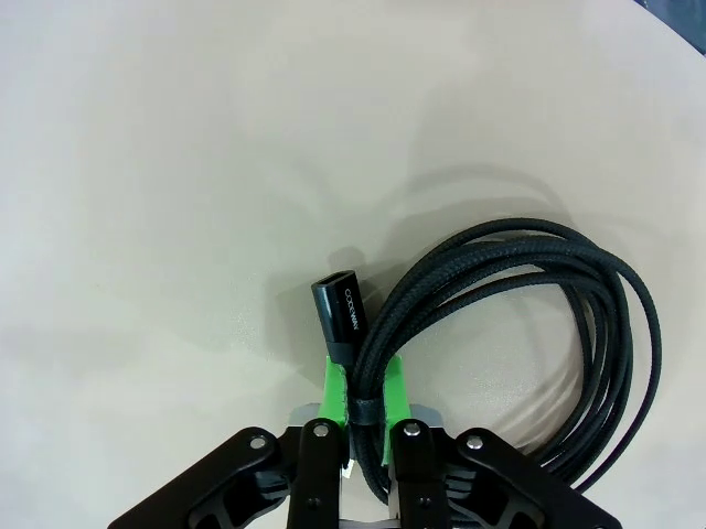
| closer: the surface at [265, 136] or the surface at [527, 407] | surface at [265, 136] |
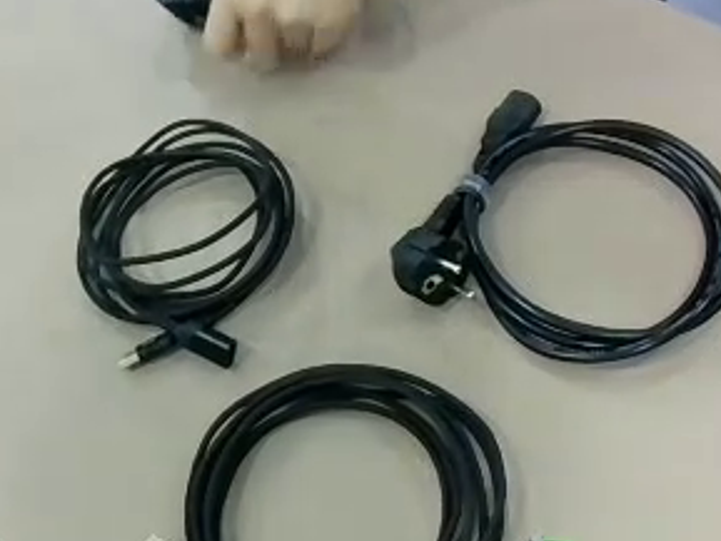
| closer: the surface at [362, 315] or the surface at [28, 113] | surface at [362, 315] |
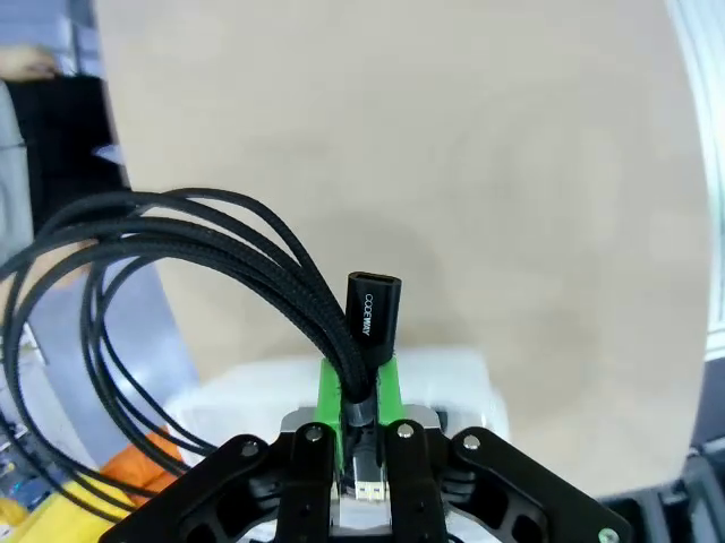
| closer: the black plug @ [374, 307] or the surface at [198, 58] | black plug @ [374, 307] |
